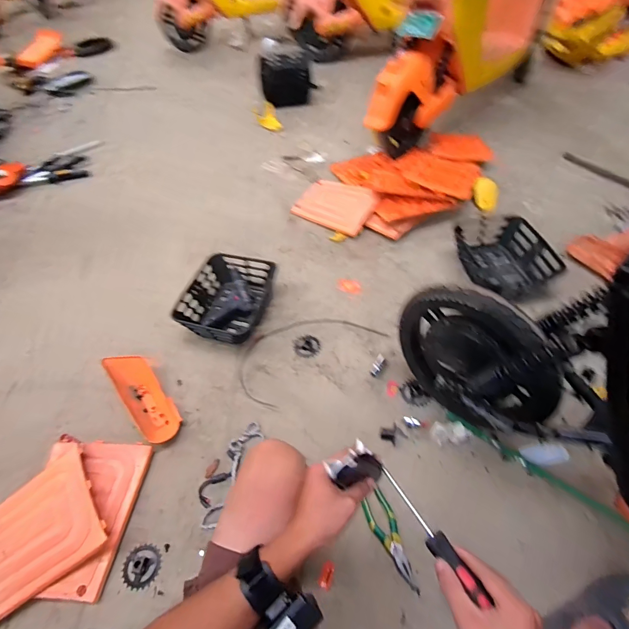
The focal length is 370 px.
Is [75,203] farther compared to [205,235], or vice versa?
[75,203]

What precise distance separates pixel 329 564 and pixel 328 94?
2.594 m

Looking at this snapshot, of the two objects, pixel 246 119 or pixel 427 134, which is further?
pixel 246 119

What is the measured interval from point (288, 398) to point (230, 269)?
0.524 m

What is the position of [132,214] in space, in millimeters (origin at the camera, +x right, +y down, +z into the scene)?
(-846, -462, 1695)

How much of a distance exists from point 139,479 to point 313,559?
0.480 m

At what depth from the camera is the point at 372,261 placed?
138.2 cm

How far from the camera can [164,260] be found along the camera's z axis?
145.5cm

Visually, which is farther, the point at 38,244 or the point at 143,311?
the point at 38,244

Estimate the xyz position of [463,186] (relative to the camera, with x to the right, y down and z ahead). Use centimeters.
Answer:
(60.2, -51.4, 150.3)

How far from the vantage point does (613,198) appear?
62.86 inches

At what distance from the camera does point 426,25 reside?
1496 mm

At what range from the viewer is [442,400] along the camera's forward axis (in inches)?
40.01

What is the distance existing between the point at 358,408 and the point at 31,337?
113.8cm

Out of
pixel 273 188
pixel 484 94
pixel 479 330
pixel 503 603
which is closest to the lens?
pixel 503 603

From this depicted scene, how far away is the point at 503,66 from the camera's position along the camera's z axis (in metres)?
2.101

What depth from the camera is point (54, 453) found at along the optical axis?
95.6 cm

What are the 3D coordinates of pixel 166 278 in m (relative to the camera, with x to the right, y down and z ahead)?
(-0.559, -0.135, 1.375)

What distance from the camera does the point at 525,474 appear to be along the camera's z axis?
0.876 m

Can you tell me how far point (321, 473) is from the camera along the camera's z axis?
45.3 centimetres

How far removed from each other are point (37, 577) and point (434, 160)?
6.342ft

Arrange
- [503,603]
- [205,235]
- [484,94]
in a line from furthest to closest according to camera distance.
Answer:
[484,94]
[205,235]
[503,603]

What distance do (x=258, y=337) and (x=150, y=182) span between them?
48.20 inches
